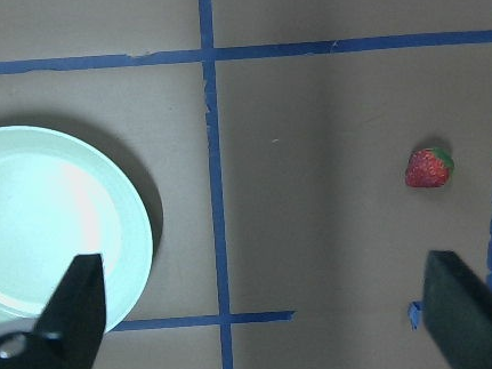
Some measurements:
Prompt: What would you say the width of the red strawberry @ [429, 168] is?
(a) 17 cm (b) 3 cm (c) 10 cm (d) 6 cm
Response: b

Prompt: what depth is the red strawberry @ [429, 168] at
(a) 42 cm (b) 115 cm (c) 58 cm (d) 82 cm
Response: a

